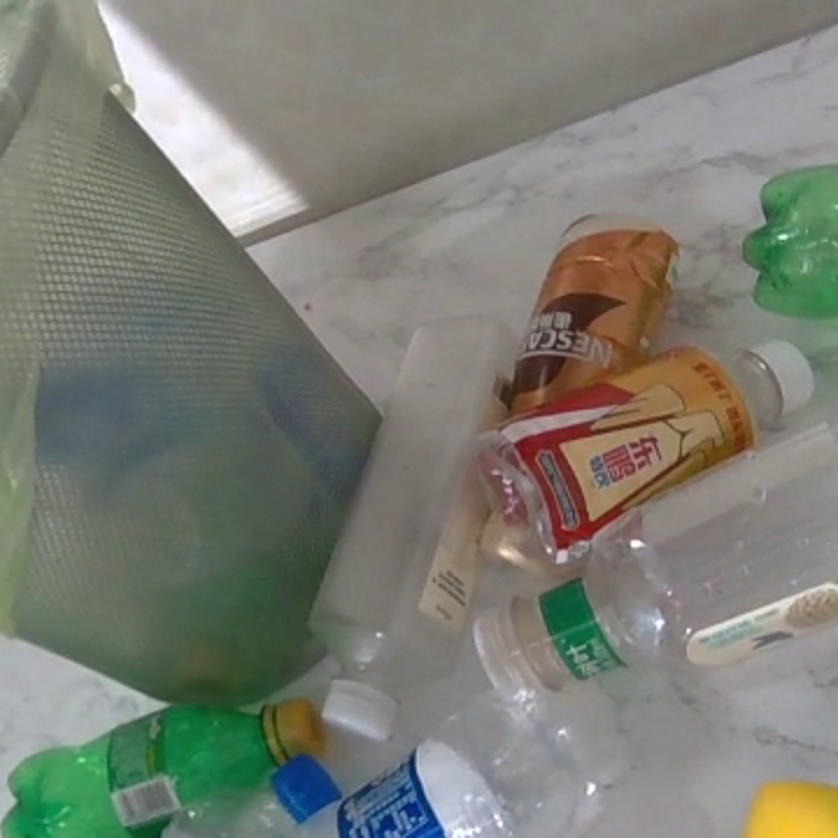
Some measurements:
To move the green bottle at pixel x=145, y=780 away from the middle of the image, do I slide it left or right?

left

If someone slid the green bottle at pixel x=145, y=780 farther out on the gripper's same side, would it move left or right as seen by the camera?

left

